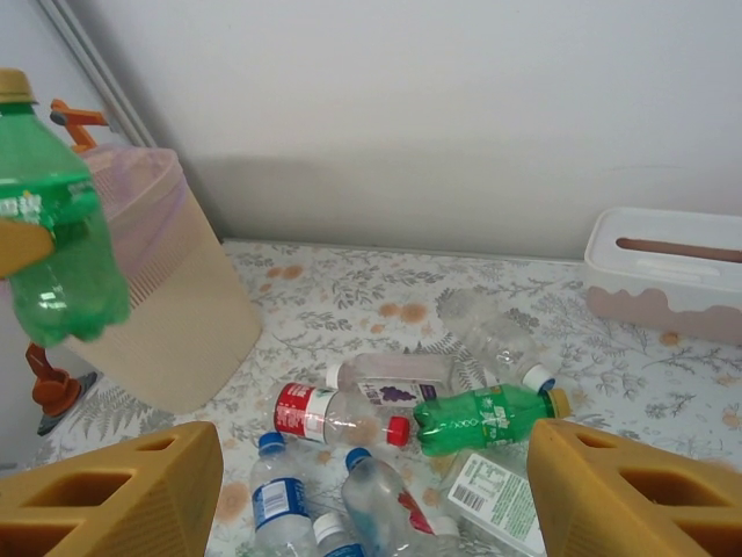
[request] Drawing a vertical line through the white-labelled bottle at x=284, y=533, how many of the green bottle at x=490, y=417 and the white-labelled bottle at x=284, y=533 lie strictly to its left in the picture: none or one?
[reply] none
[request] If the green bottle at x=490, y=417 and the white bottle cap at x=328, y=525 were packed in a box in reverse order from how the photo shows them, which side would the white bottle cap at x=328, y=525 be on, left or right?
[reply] right
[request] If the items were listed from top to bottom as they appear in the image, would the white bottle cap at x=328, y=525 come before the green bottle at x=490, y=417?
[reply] no
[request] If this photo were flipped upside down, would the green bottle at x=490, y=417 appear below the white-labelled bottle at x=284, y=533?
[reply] yes
